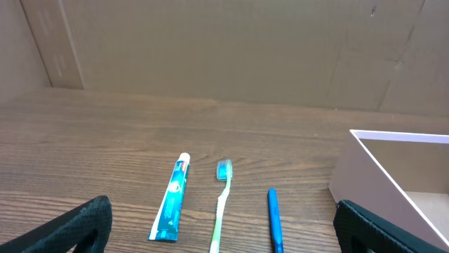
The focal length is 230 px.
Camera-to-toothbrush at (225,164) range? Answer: Close to 14.9 inches.
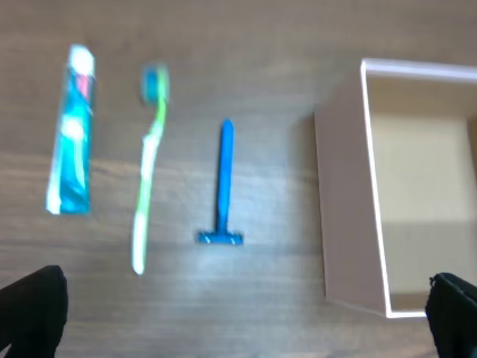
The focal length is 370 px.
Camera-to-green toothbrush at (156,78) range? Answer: Close to 14.1 inches.
